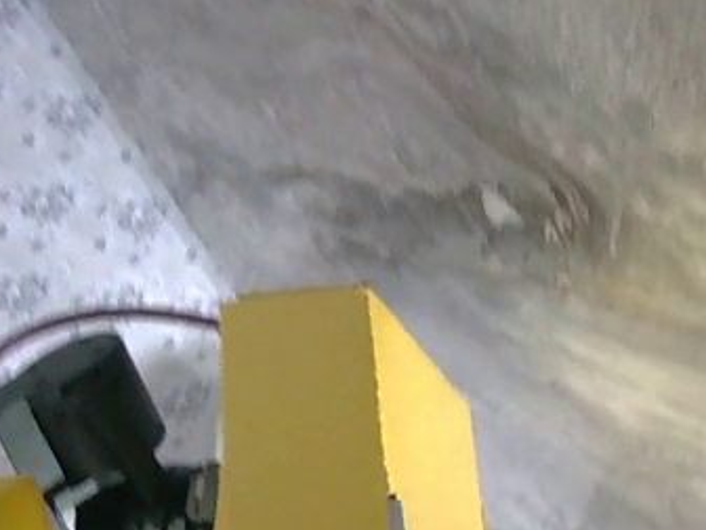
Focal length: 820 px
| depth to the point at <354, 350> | 0.165 m. |
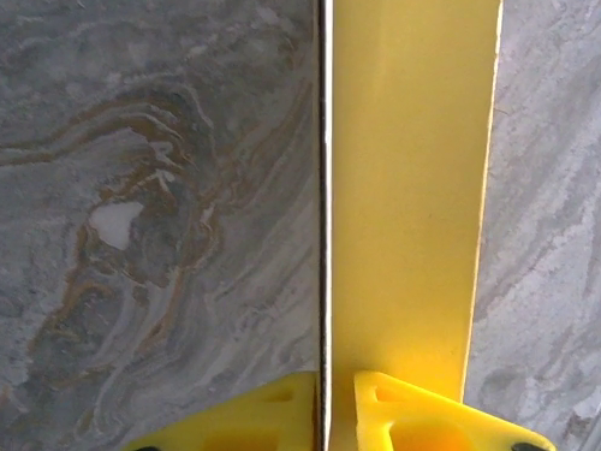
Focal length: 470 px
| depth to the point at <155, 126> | 0.193 m. |
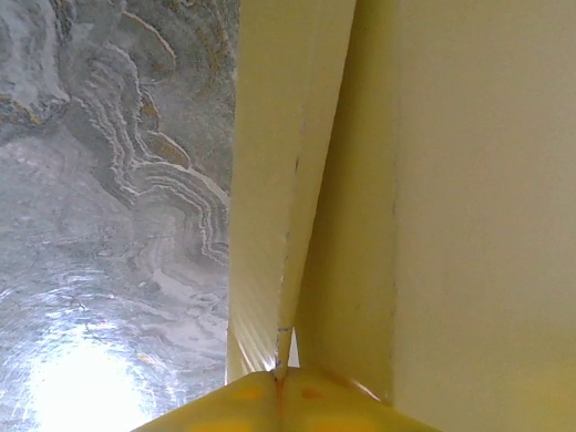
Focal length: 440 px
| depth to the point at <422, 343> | 0.167 m. |
